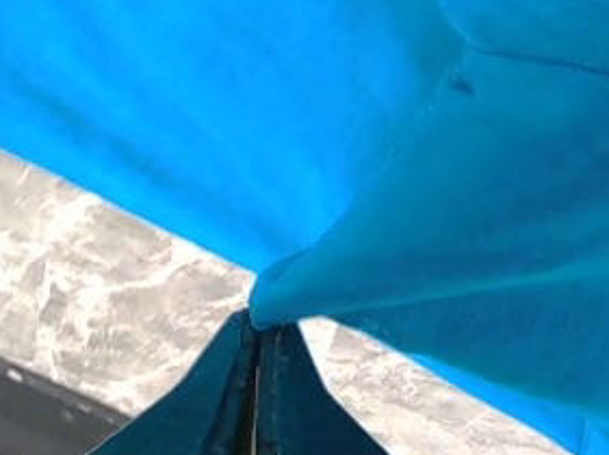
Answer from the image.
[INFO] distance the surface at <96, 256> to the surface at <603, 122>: 14.5 centimeters
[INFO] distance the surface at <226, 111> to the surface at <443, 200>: 5.4 centimeters
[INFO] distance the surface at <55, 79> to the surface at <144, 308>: 8.4 centimeters
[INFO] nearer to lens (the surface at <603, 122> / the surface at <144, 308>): The surface at <603, 122>
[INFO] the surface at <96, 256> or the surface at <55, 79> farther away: The surface at <96, 256>
